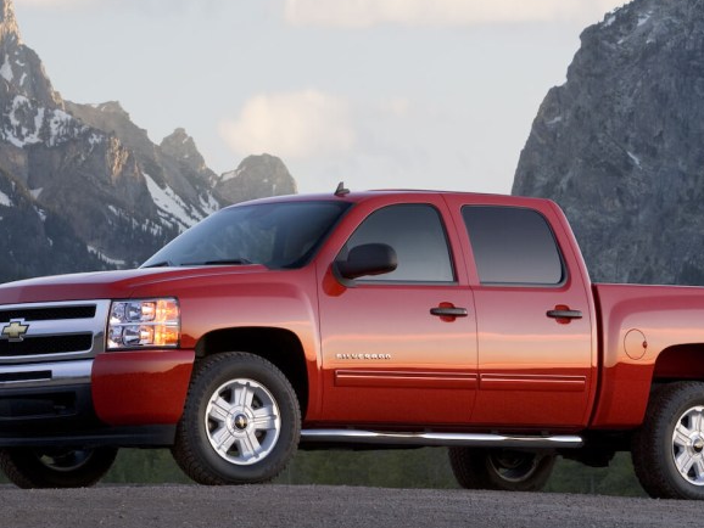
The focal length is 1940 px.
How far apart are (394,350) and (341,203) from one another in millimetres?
1174

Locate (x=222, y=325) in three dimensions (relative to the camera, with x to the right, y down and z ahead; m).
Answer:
(-0.83, 0.39, 12.37)

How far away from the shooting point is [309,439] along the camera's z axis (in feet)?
42.1

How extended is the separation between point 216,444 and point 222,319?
807 millimetres

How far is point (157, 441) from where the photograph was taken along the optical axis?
12.1m

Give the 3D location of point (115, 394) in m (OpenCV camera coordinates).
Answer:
(-1.47, 0.81, 12.10)

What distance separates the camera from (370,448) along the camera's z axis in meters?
13.0

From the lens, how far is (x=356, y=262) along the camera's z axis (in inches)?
496

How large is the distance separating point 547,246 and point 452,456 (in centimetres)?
246

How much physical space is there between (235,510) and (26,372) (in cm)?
246

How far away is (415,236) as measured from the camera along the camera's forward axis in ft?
44.0

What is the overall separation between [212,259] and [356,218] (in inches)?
40.2

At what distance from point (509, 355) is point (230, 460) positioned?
7.11ft

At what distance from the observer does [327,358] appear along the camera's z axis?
41.5ft

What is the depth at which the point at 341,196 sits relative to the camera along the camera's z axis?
13.5m

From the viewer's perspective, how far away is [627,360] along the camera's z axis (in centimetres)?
1400

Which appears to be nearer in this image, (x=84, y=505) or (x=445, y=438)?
(x=84, y=505)

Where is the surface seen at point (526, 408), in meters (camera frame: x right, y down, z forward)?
(1.21, 1.00, 13.49)

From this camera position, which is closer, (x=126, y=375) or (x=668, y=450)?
(x=126, y=375)

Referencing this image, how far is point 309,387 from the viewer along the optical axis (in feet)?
41.5
